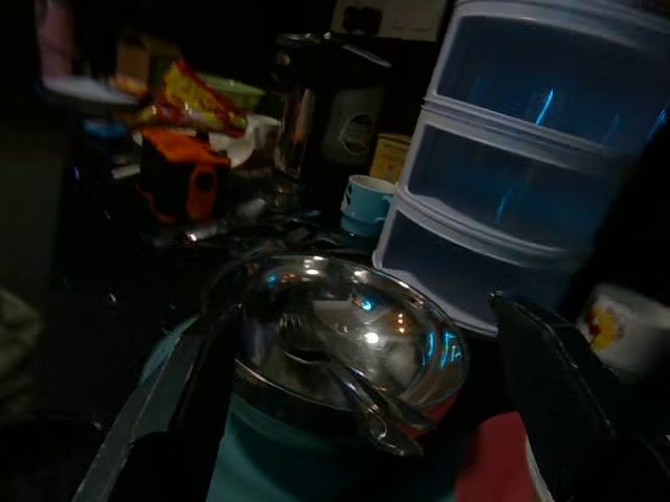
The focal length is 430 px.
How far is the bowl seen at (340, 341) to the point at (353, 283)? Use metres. 0.054 metres.
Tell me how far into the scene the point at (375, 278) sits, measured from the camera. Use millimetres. 351 millimetres.
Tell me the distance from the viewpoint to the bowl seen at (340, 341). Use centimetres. 31.4 centimetres.
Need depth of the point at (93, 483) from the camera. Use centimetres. 6.1 centimetres.
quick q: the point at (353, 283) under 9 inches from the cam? No.
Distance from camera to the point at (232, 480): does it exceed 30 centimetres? No.
